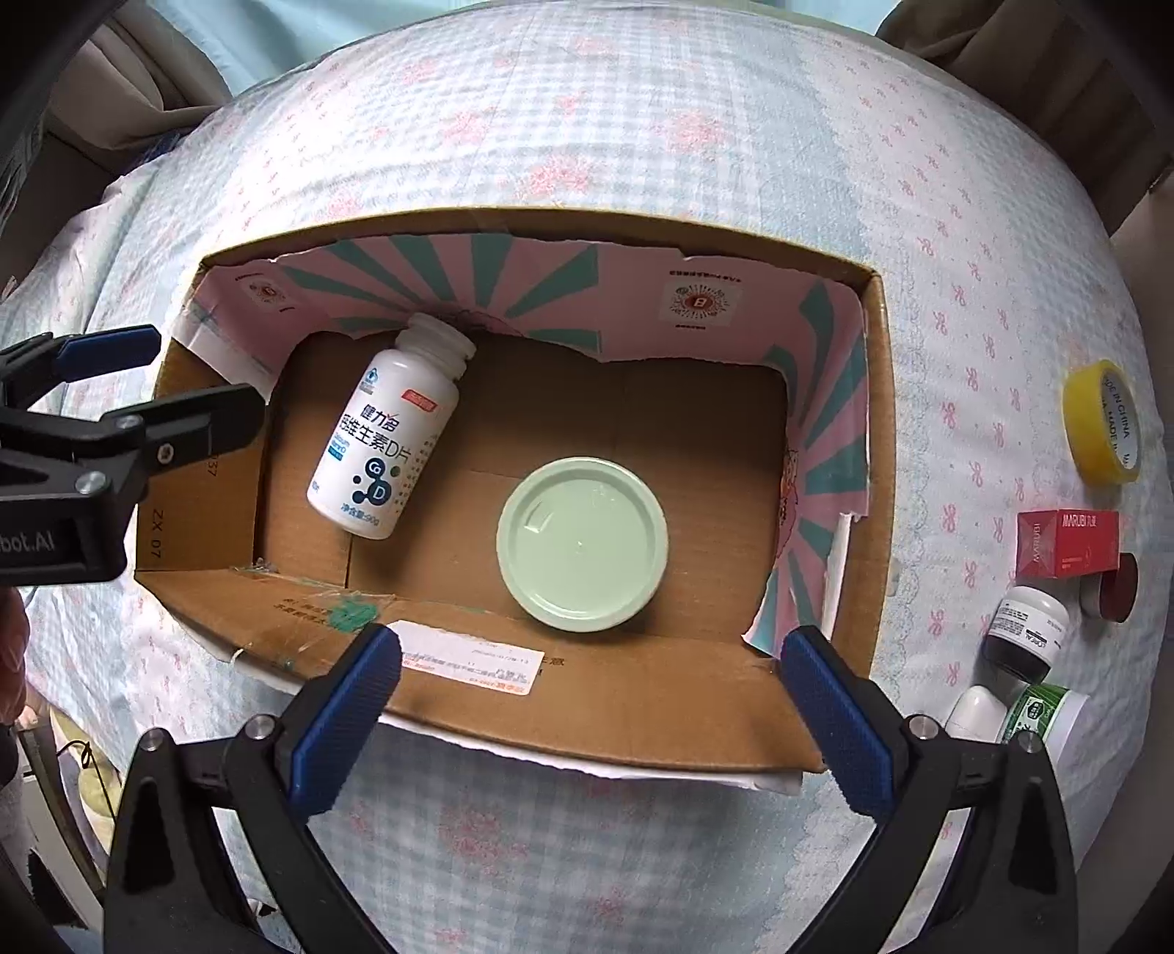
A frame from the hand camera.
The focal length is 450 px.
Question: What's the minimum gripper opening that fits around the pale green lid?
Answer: Approx. 0.068 meters.

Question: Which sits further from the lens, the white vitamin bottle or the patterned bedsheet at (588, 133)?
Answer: The patterned bedsheet.

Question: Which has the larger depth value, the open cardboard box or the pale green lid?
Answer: The pale green lid.

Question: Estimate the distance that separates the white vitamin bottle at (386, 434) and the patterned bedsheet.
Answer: Approx. 0.243 meters.

